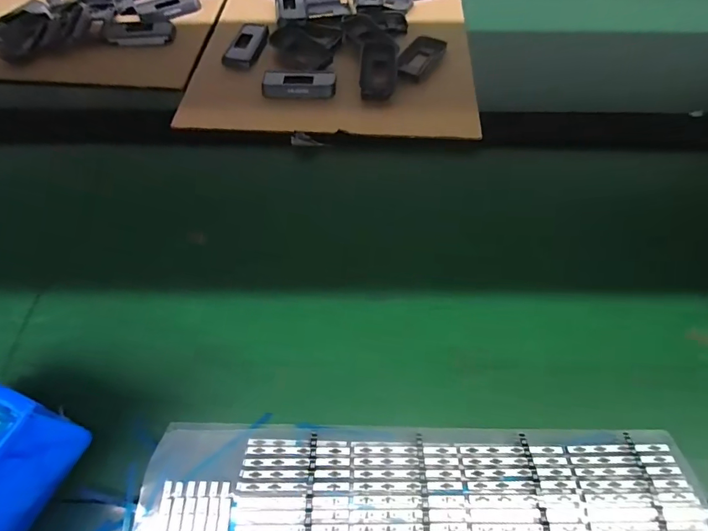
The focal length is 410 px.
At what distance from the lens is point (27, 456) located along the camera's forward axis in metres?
0.204

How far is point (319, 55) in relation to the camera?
17.96 inches

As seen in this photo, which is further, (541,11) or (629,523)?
(541,11)

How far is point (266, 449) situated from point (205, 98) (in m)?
0.344

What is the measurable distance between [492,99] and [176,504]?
1054 mm

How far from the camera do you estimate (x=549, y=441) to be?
248mm

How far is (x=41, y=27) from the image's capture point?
0.498 metres

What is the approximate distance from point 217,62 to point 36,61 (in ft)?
0.708

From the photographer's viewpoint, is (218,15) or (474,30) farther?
(474,30)

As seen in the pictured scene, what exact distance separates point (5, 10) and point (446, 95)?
55.7cm

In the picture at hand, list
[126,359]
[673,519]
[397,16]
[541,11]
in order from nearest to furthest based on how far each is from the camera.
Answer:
[673,519] → [126,359] → [397,16] → [541,11]

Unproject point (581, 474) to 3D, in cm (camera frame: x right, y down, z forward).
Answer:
(13.0, 11.9, 23.2)

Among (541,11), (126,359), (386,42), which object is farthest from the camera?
(541,11)

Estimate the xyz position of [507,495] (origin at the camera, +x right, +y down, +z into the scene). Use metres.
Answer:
(0.085, 0.126, 0.226)

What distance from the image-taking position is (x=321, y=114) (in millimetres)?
418

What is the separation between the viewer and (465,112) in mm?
409

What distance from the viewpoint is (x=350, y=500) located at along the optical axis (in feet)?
0.741

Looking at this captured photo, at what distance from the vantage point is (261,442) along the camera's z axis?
0.253 meters

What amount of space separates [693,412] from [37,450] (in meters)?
0.392

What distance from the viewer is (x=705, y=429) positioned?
268 mm

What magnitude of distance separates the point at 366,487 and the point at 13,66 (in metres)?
0.574

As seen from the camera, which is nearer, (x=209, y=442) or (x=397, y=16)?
(x=209, y=442)

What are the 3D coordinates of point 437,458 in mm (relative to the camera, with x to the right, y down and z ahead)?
(49, 113, 240)
